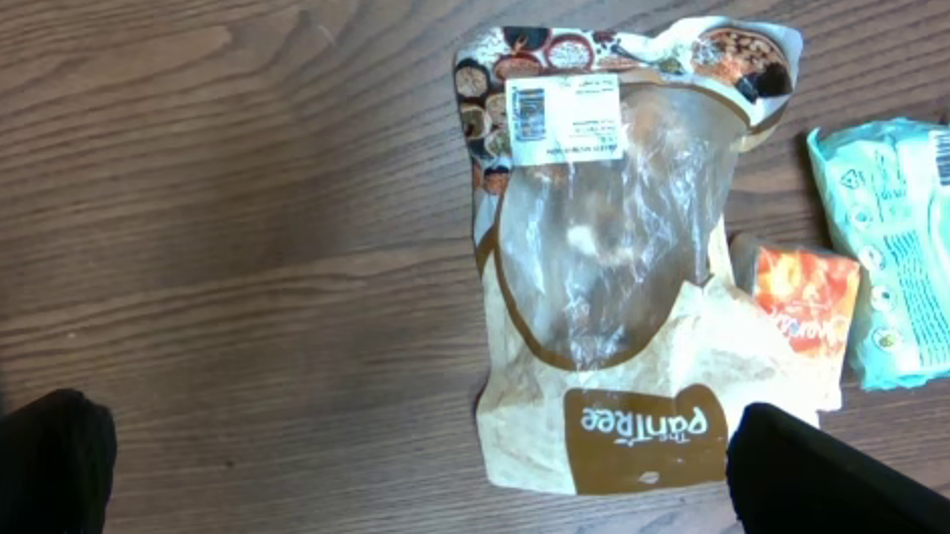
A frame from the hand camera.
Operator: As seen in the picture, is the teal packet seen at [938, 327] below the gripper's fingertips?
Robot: no
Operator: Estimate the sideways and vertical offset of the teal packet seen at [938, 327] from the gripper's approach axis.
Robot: 0.235 meters to the right / 0.107 meters down
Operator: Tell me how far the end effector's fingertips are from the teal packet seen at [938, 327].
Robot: 0.306 meters
